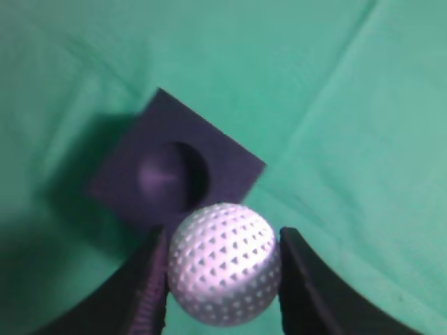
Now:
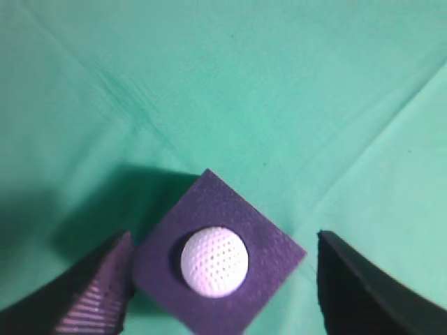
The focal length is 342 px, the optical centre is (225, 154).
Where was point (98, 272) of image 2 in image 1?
on the gripper
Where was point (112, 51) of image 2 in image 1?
[71, 15]
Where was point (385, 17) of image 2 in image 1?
out of view
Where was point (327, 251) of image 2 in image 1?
on the gripper
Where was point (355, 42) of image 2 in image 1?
out of view
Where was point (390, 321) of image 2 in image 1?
on the gripper
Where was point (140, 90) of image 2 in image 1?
[102, 46]
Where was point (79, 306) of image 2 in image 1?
on the gripper
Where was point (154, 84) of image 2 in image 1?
[114, 39]
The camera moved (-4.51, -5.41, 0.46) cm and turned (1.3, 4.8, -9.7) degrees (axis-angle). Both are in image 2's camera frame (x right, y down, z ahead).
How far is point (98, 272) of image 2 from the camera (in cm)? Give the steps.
In image 1: it moves with the camera, so can't triangulate
Depth ≈ 8.6 cm
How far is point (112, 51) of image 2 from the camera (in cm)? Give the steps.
In image 1: (71, 15)
Lens distortion: small
Corrected for the turn = (71, 15) rotated by (-1.3, -4.8, 9.7) degrees = (63, -8)
Disparity in y = -8 - 51 = -59 px
Pixels from centre = -8 - 154 = -162 px
Depth = (focal length · move down - pixels from centre · move ahead) / disparity = (342 · (-5.41) - (-162) · 0.46) / (-59) = (-1850.22 - (-74.52)) / (-59) = -1775.7 / (-59) = 30.1 cm
